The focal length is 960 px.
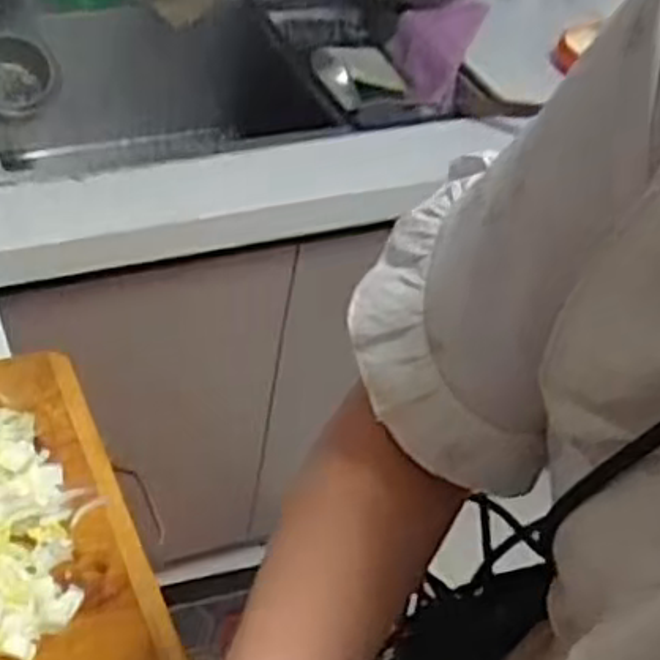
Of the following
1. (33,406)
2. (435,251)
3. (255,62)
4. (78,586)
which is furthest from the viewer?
(255,62)

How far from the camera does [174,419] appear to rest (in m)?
1.403

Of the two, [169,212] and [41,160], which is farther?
[41,160]

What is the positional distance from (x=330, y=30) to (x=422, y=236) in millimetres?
1069

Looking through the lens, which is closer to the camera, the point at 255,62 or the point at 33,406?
the point at 33,406

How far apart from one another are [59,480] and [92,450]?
0.138ft

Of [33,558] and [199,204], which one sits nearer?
[33,558]

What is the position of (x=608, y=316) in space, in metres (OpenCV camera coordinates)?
(0.082, -0.003, 0.299)

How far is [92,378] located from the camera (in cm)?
127.9

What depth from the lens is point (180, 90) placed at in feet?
4.477

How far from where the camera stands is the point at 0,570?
2.083 feet

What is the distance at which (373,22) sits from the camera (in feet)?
4.697

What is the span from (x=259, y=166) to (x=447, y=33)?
472 millimetres

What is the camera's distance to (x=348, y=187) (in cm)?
109.7

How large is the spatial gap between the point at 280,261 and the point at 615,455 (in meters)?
0.961

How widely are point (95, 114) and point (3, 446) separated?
0.745 m

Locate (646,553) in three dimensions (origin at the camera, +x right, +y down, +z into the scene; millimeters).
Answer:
(97, 70, 304)

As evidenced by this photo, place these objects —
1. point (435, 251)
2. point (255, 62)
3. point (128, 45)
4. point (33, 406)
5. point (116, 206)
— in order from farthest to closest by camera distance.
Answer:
point (255, 62), point (128, 45), point (116, 206), point (33, 406), point (435, 251)

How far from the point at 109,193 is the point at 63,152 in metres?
0.381

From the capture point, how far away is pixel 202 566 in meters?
1.579

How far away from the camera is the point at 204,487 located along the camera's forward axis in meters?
1.516

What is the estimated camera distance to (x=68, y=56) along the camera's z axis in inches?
48.51

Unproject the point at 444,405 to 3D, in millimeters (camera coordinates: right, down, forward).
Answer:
(44, 30, 383)
